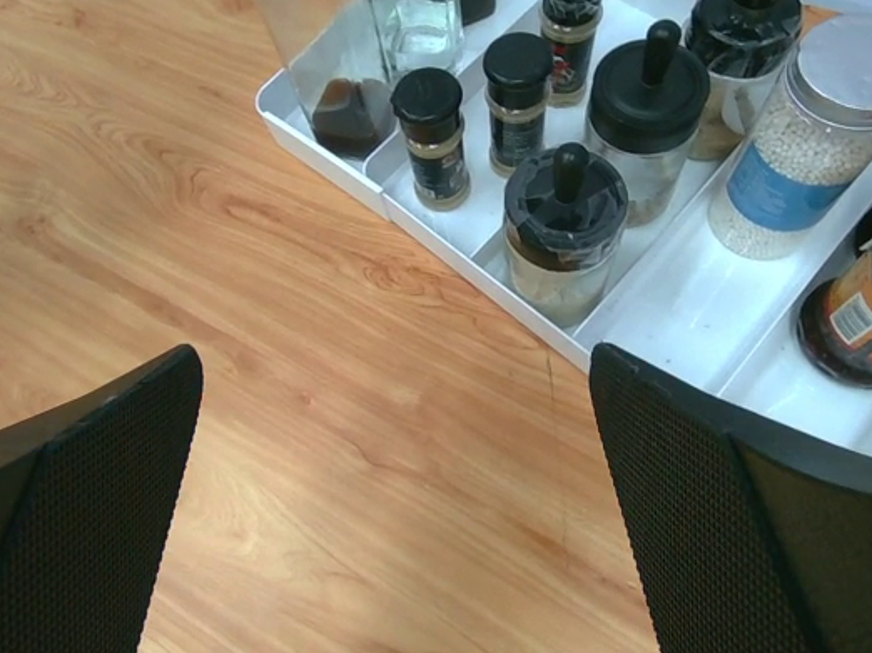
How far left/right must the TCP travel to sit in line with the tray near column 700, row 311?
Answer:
19 centimetres right
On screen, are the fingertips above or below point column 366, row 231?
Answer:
Below
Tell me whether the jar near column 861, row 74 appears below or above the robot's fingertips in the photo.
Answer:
Above
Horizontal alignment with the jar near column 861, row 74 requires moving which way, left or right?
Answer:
Right
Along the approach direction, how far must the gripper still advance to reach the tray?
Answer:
About 16 centimetres
